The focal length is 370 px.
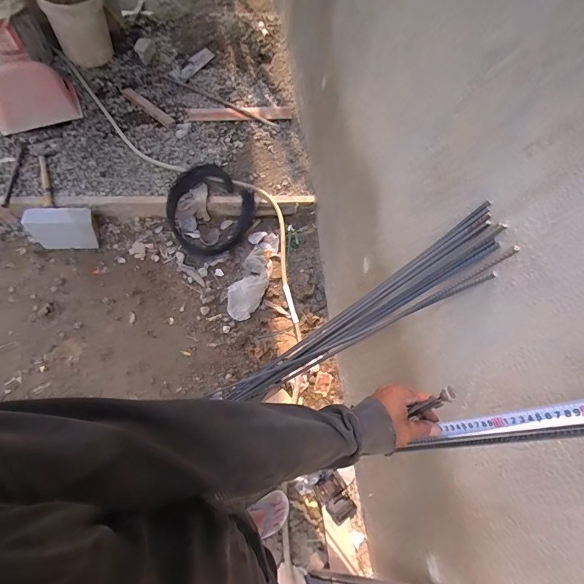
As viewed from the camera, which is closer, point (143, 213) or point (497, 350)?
point (497, 350)

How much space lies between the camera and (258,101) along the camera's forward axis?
228.4cm

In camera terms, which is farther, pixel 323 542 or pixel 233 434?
pixel 323 542

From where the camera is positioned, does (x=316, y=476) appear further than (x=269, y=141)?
No

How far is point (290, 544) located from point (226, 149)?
1862 mm

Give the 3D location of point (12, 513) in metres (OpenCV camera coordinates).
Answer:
(-0.146, 0.115, 0.186)

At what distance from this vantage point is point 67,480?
0.230 m

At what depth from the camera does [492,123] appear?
631 mm

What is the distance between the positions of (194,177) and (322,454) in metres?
1.631

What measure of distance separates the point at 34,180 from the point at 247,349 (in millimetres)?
1307

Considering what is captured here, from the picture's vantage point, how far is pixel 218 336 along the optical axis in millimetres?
1596

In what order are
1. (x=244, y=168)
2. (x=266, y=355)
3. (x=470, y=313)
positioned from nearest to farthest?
(x=470, y=313) < (x=266, y=355) < (x=244, y=168)

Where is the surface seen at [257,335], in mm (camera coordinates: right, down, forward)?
(-153, 189, 1610)

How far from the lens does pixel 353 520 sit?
1.305 metres

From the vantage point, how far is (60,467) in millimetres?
230

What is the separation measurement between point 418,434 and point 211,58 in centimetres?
271.1

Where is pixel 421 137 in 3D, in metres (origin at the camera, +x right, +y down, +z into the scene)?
(0.291, -0.348, 0.847)

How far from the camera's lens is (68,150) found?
1840 millimetres

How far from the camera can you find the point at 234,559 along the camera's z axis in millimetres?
342

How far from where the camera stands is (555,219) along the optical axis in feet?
1.662

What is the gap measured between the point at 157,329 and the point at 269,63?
6.419ft

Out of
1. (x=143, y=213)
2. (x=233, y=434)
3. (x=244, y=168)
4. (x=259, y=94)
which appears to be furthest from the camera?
(x=259, y=94)

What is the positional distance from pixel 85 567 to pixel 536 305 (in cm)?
58.9
